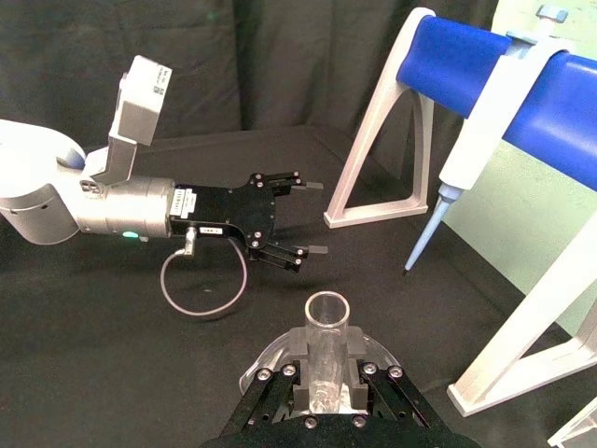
depth to point [255, 274] (centimeters) = 44.0
farther of point [210, 400] and point [185, 317] = point [185, 317]
nearer the camera, point [471, 203] or point [50, 368] = point [50, 368]
